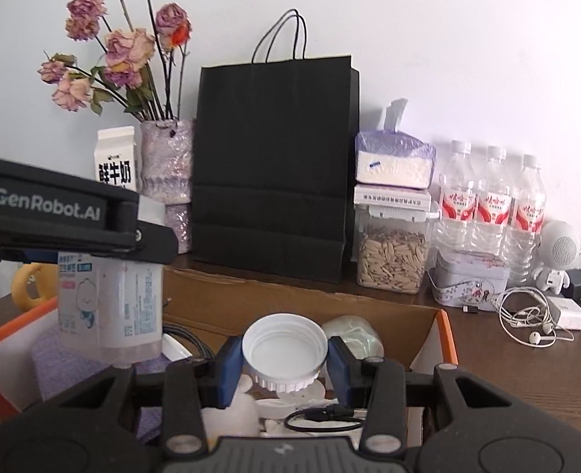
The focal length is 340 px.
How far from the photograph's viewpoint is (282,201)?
0.499m

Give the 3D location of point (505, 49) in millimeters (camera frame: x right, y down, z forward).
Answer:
(362, -326, 423)

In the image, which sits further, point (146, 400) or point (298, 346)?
point (298, 346)

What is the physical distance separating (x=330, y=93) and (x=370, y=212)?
0.564 ft

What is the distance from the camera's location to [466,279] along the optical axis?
0.414m

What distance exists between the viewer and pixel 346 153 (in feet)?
1.456

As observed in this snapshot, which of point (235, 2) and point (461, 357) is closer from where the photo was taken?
point (461, 357)

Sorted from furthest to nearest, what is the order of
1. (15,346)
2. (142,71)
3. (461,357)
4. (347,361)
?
(142,71)
(461,357)
(15,346)
(347,361)

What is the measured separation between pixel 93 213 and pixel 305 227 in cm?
40.8

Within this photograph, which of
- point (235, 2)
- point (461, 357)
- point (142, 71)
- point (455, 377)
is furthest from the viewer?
point (235, 2)

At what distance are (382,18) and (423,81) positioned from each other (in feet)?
0.436

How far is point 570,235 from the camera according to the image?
40.7cm

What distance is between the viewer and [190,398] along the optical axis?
0.227 feet

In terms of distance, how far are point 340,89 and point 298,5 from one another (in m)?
0.245

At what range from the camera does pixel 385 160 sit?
41.6 cm

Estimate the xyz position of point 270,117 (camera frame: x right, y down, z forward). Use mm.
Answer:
(-29, -177, 482)

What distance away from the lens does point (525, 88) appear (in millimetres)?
429

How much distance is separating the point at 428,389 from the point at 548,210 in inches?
22.26

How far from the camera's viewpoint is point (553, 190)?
0.454 m

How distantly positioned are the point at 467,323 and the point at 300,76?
40.6cm

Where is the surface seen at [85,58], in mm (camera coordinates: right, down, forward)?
(-534, -486, 685)

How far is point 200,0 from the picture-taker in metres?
0.559

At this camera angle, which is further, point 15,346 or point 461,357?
point 461,357
